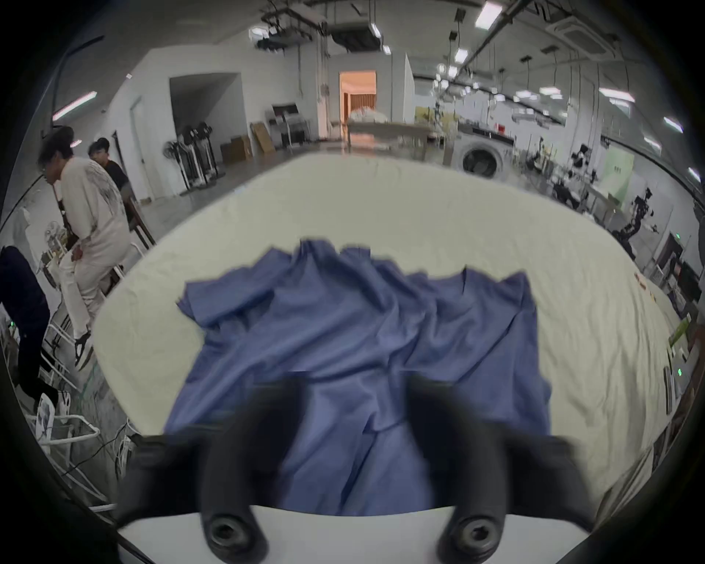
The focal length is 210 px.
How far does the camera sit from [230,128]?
3610 mm

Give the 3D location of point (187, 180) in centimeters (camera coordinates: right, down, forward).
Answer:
(-293.2, -179.9, 261.1)

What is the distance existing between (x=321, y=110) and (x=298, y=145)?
1.554m

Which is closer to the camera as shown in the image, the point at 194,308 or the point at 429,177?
the point at 194,308

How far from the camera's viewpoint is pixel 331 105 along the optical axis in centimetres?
496.4

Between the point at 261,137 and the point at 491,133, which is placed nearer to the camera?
the point at 491,133

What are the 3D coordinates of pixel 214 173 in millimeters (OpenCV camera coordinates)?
(-2752, -2164, 3158)

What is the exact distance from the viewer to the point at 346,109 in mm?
5161

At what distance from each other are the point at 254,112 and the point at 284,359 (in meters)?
5.860

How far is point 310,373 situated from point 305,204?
40.0cm

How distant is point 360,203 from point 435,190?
26.9cm

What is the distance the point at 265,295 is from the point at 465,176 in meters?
0.932

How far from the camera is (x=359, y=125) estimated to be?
153.1 centimetres

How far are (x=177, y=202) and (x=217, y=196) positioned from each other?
38.55 inches

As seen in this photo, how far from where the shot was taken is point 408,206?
461 mm

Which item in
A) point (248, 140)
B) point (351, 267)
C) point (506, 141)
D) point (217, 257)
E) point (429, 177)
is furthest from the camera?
point (248, 140)

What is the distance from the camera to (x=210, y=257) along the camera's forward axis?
12.23 inches

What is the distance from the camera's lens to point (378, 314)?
22.0 centimetres

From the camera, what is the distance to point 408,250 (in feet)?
1.097

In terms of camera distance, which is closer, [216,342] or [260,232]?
[216,342]

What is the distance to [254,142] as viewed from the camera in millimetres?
3944

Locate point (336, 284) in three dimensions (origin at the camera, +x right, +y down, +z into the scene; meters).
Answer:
(-0.020, 0.002, 0.250)

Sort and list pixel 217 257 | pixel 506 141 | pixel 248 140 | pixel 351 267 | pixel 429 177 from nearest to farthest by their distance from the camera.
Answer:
1. pixel 351 267
2. pixel 217 257
3. pixel 429 177
4. pixel 506 141
5. pixel 248 140
